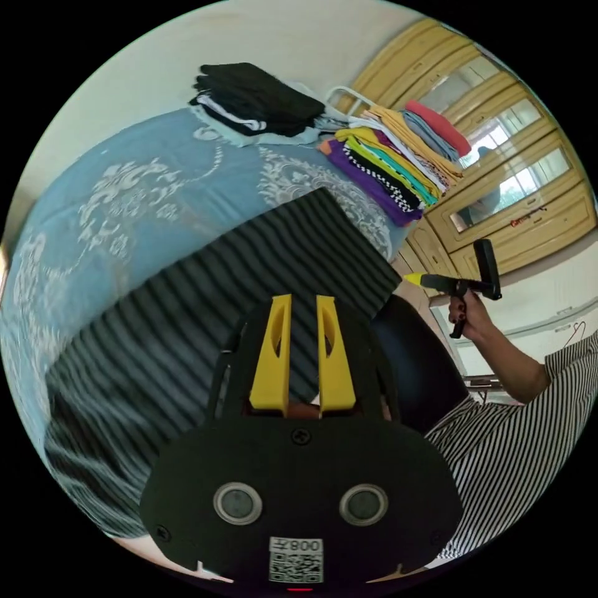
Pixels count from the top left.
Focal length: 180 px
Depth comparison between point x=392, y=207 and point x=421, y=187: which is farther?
Farther: point x=392, y=207
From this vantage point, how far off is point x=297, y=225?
13.7 in.
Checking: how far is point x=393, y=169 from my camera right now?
Somewhere near 17.5 in.
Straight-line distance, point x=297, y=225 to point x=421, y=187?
About 18.6 in apart.
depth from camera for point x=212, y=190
I'd estimate 12.8 in.
